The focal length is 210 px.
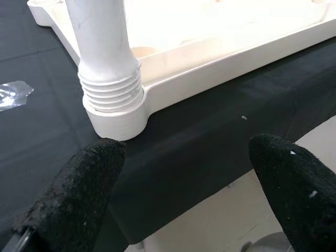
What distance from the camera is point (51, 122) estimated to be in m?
0.20

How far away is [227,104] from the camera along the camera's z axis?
0.712 ft

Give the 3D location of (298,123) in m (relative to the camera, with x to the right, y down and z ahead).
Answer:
(0.163, -0.004, 0.271)

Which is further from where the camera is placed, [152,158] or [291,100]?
[291,100]

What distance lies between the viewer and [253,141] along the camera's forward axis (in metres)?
0.10

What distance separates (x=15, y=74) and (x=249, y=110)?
0.887ft

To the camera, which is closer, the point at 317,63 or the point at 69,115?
the point at 69,115

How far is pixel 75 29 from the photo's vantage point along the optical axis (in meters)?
0.12

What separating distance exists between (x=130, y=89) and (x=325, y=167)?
121 mm

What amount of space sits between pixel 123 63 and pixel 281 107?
179mm

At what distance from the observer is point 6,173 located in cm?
16.5

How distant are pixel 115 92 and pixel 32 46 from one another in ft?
0.77

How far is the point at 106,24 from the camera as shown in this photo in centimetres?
11.9

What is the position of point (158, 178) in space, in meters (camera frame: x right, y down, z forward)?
(-0.010, 0.044, 0.183)

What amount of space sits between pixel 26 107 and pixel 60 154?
0.267 ft

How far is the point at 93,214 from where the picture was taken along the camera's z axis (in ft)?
0.22

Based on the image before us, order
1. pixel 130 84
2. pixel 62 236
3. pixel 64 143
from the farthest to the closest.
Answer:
pixel 64 143
pixel 130 84
pixel 62 236

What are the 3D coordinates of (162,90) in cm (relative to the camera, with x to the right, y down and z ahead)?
(-0.7, -3.2, 18.7)

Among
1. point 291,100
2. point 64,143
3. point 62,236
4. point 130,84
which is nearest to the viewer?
point 62,236

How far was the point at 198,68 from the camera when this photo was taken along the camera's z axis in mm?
194

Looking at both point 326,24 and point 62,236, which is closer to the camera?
point 62,236

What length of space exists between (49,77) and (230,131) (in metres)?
0.21

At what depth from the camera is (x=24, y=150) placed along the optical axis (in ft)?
0.59
